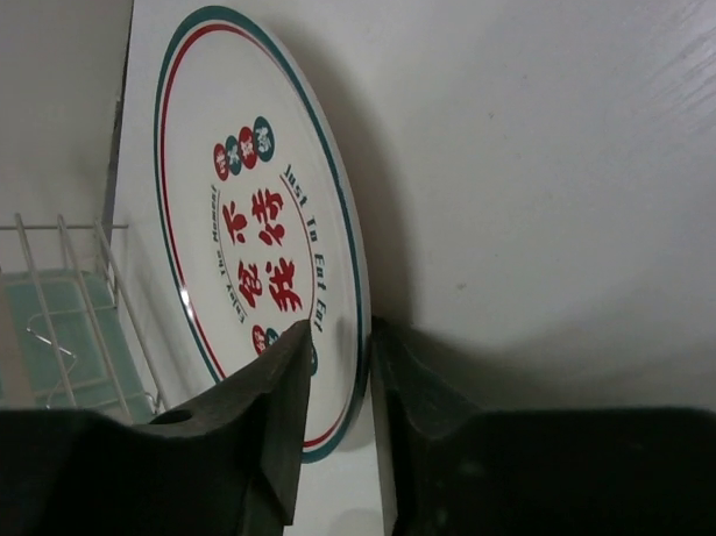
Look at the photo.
1. How far away does the spot at pixel (456,194) sit from the point where this was shot? (Unit: cm) Return JSON.
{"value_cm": 11.3}
2. Identify the one closer to the camera: the spot at pixel (467,268) or the spot at pixel (191,98). Return JSON.
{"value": "spot at pixel (467,268)"}
3. Does the spot at pixel (706,271) lie beyond 20 centimetres of the camera? Return JSON.
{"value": false}
4. Tell me the distance from the viewpoint to the spot at pixel (13,65). (Unit: cm) Return JSON.
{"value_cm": 32.3}
5. Can you tell how far the spot at pixel (444,280) is from the camera? (Unit: cm) Return JSON.
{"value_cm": 12.3}
